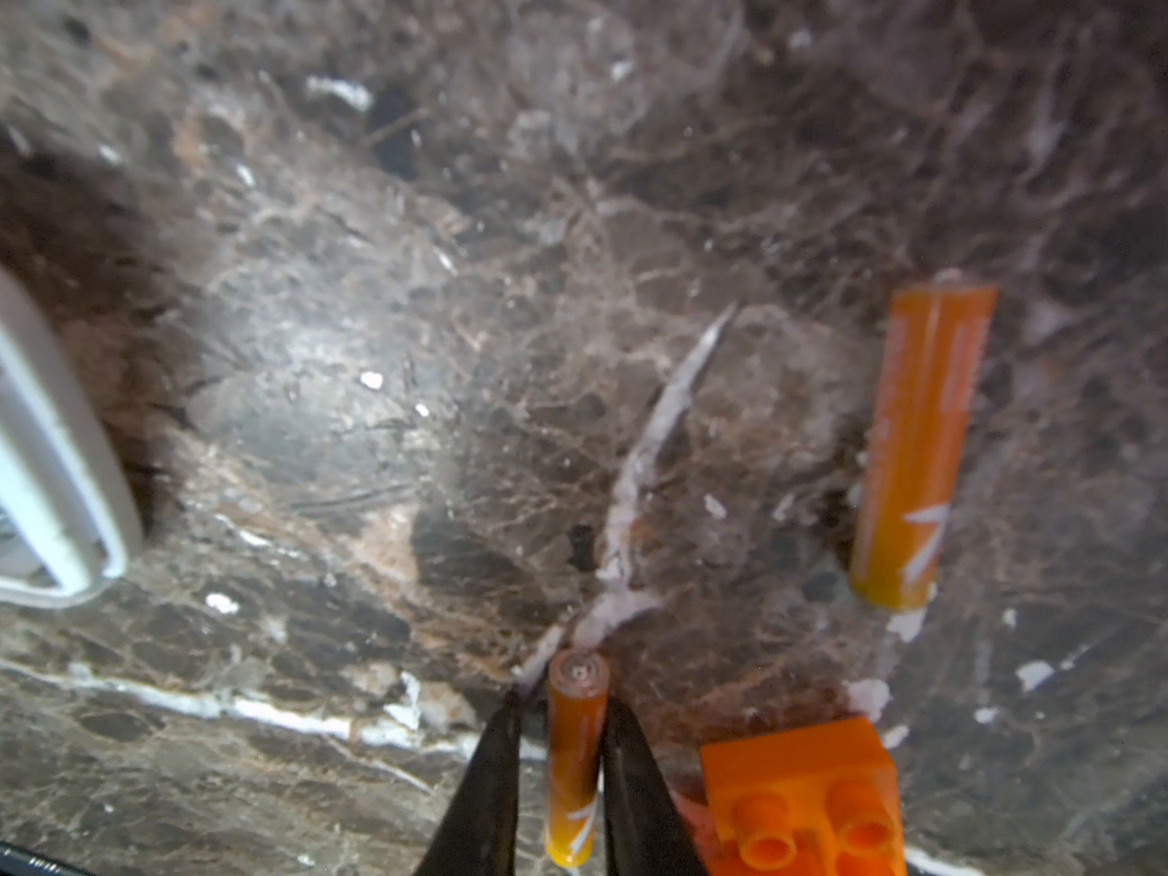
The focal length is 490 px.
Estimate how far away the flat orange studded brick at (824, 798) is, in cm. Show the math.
True size ≈ 3.2 cm
Edges: (707, 805), (898, 795)
Size in pixels = sqrt((898 - 707)^2 + (805 - 795)^2) = 191 px
Depth = focal length * true size / size in pixels = 490 * 3.2 / 191 = 8.2 cm
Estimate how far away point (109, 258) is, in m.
0.070
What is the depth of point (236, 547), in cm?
8.6
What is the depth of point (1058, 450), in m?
0.071
